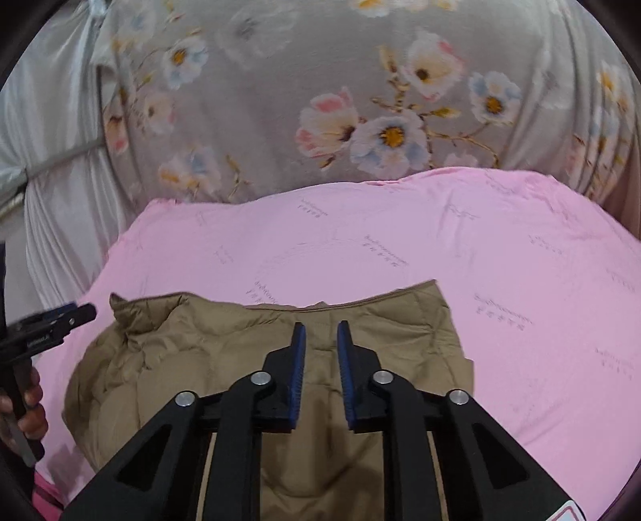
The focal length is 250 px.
Operator: How far off is the spot at (128, 140) from whoever took this picture, in centimetres?
Robot: About 57.9 cm
Operator: From where the camera stands, is the spot at (506, 421) or the spot at (385, 161) closer?
Robot: The spot at (506, 421)
Operator: Where in the image do you see a pink sheet, and how far from the camera (in centimetres)?
Robot: (481, 261), 36.0 cm
